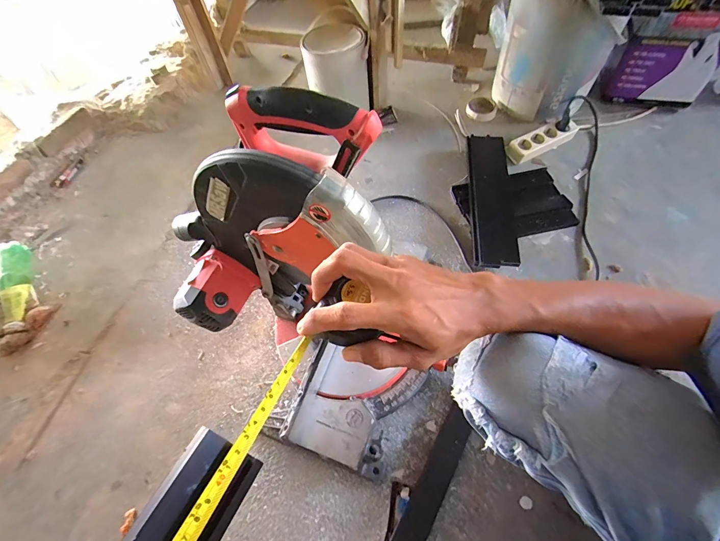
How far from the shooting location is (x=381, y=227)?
38.6cm

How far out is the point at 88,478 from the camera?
1.951ft

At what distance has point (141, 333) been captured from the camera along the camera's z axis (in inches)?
28.43

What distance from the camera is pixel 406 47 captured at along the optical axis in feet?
3.586

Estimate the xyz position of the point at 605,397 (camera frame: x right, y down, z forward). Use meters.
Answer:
(0.196, 0.101, 0.274)

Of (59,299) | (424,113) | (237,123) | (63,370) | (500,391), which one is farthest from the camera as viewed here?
(424,113)

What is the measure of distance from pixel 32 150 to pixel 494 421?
126.0 cm

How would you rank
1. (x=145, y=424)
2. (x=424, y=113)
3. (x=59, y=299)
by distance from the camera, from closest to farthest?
(x=145, y=424) < (x=59, y=299) < (x=424, y=113)

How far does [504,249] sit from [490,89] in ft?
2.082

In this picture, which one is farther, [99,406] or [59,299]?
[59,299]

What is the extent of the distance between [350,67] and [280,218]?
2.191 ft

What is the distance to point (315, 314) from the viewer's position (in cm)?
25.3

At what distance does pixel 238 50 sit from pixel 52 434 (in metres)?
1.308

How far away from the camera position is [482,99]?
3.499 feet

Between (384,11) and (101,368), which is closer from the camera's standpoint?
(101,368)

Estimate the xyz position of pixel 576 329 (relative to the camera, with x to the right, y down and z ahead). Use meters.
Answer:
(0.191, 0.052, 0.302)

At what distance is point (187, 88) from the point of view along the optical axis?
3.611ft

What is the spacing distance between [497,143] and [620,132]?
35.1 centimetres

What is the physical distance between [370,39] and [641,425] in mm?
959

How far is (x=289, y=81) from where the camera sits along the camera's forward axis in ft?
4.143

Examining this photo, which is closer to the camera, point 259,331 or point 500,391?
point 500,391

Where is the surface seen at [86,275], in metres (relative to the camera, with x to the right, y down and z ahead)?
(-0.648, 0.013, 0.812)

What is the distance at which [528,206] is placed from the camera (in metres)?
0.822
